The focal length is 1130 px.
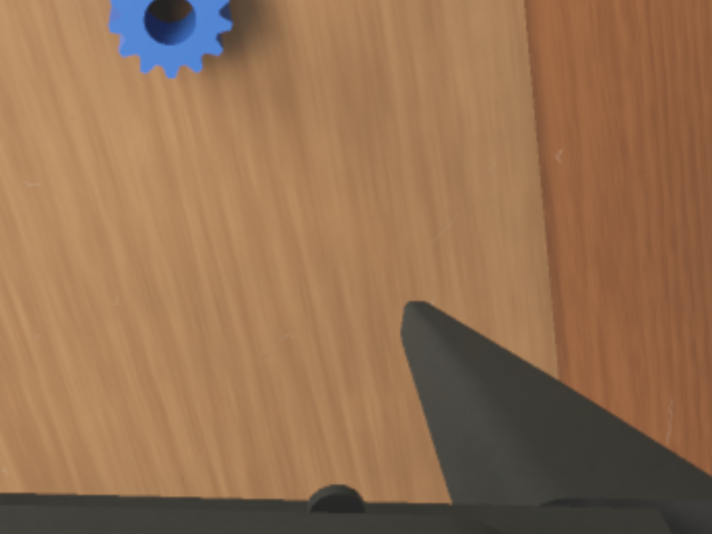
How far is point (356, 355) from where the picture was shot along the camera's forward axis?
39.6 cm

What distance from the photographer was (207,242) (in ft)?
1.201

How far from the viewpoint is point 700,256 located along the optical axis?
0.397 m

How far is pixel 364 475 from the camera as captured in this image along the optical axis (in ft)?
1.390

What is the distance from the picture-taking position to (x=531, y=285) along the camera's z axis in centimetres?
39.2

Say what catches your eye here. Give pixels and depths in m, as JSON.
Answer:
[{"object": "gear", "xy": [178, 34], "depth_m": 0.317}]

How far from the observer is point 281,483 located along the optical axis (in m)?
0.421
